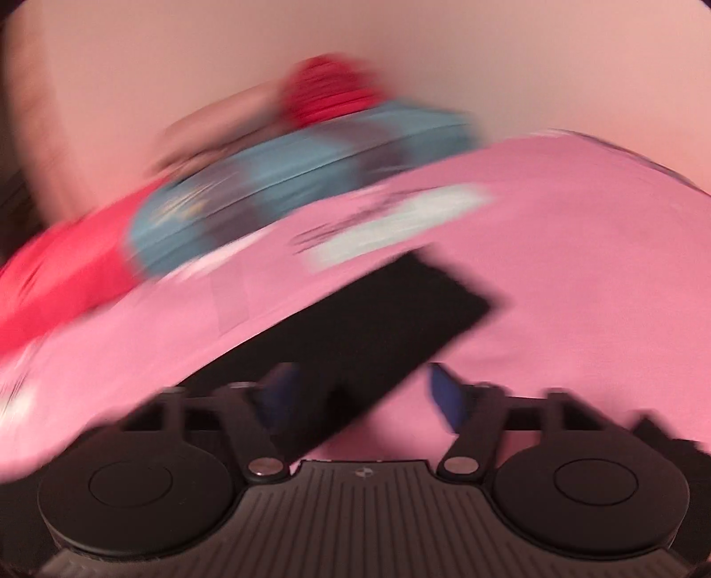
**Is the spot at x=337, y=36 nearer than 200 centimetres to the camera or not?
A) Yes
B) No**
A

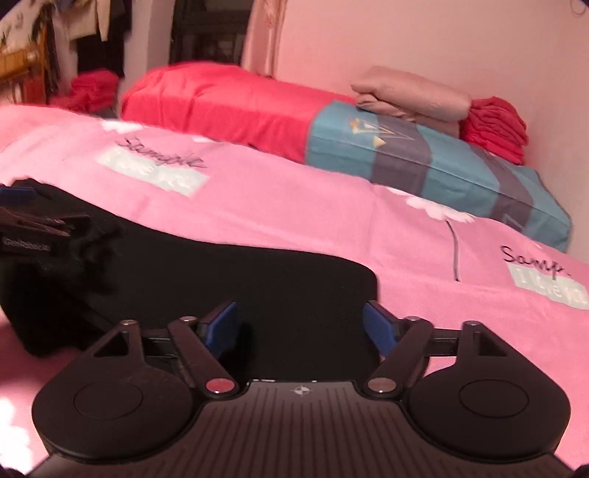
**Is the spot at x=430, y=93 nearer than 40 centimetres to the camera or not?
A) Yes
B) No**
B

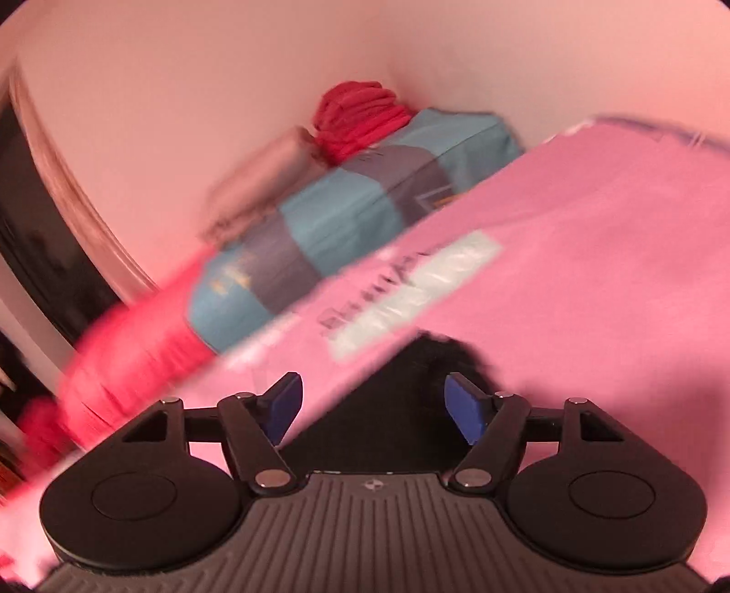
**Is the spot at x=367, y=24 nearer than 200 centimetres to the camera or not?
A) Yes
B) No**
A

